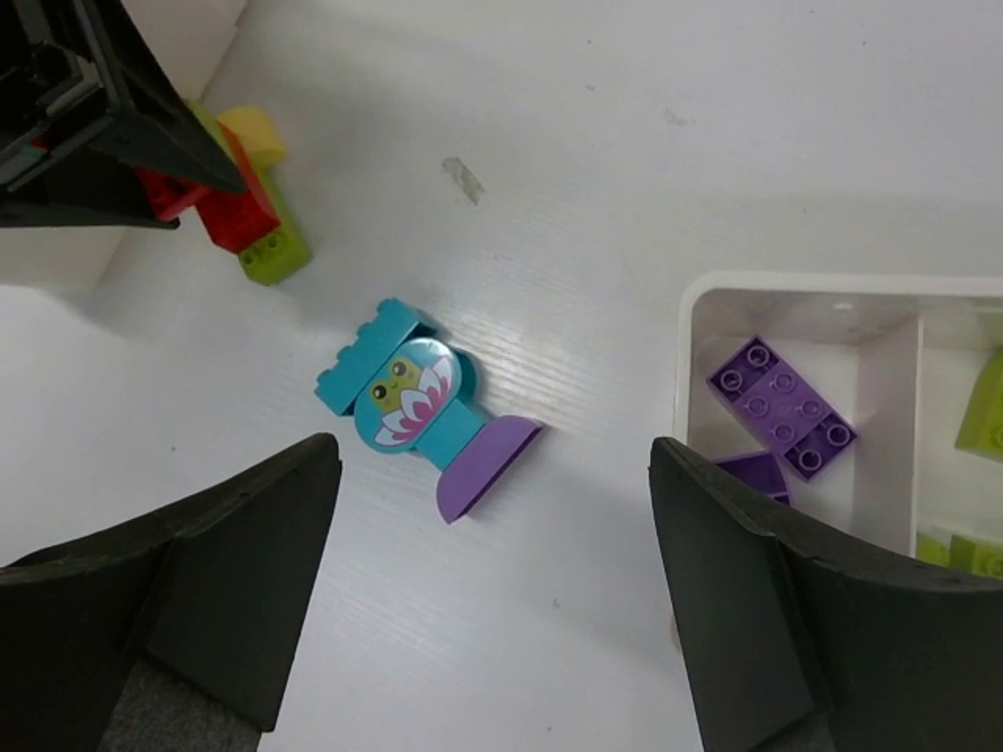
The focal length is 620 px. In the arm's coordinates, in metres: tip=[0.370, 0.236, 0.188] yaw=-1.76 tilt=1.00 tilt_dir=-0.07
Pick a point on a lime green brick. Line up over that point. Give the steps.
Lime green brick: at (980, 437)
Going straight down, the gripper lands at: (568, 446)
Offset right in the picture: about 0.179 m
Offset up in the picture: about 0.004 m
Picture right, in the arm's axes = (cos(yaw), sin(yaw)) = (cos(-1.76), sin(-1.76)) = (-0.188, -0.982)
Picture up, in the arm's axes = (-sin(yaw), cos(yaw)) = (0.982, -0.188)
Move = offset right * picture right + offset up * picture up = 0.179 * (-0.188, -0.982) + 0.004 * (0.982, -0.188) = (-0.030, -0.177) m
Goal = tip + move = (0.370, 0.236) + (-0.030, -0.177) = (0.340, 0.059) m
Distance to move = sqrt((-0.030)^2 + (-0.177)^2) = 0.180 m
Lined up before moving (within 0.02 m)? 0.180 >= 0.02, so no
